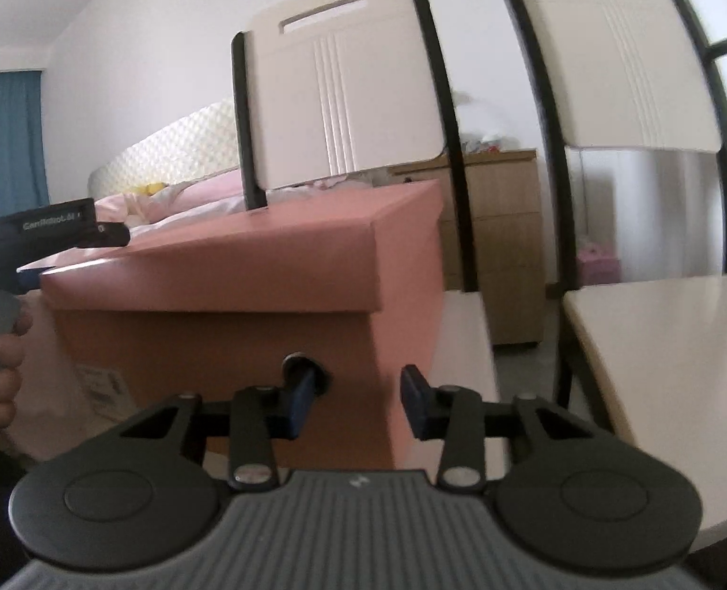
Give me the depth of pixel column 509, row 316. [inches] It's roughly 37.6 in from the lens.
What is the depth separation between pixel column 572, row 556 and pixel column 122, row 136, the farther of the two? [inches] Close to 60.6 in.
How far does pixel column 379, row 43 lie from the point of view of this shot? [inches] The depth is 16.2 in.
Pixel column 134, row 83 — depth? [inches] I'd estimate 56.9 in.
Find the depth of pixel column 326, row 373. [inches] Depth: 5.1 in.
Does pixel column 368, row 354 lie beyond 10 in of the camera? Nope.
